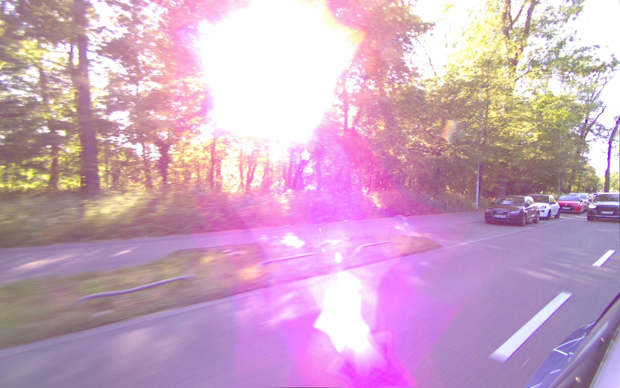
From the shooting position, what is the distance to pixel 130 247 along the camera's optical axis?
24.0 ft

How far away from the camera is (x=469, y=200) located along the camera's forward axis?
72.3 feet

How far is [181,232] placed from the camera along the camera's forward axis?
927 centimetres

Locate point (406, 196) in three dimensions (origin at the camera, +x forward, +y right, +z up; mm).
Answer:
(17889, 5605, -341)

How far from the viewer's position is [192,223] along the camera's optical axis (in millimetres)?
9478

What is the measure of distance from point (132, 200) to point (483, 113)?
72.5 feet

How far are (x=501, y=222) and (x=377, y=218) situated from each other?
253 inches

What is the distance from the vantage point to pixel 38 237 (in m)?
7.26

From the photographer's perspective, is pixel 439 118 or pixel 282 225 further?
pixel 439 118

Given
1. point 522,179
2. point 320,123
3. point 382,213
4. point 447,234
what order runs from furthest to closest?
point 522,179, point 382,213, point 320,123, point 447,234

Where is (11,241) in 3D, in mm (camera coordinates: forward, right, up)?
(6915, -6352, -1064)

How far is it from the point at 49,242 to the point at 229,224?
452 centimetres

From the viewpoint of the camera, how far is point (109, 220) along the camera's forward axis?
8.21 metres

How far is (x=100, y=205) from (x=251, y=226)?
4366 millimetres

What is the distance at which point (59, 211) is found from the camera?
28.1 feet

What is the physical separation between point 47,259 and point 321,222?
8400 mm

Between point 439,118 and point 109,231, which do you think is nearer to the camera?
point 109,231

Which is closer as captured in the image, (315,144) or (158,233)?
(158,233)

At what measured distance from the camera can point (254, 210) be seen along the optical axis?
36.2 ft

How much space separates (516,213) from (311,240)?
1135 cm

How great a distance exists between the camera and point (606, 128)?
52520 millimetres

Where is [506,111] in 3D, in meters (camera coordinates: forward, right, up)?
(24.64, 15.42, 5.86)

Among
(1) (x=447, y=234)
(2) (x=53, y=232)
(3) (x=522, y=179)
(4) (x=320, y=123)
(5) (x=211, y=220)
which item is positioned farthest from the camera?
(3) (x=522, y=179)
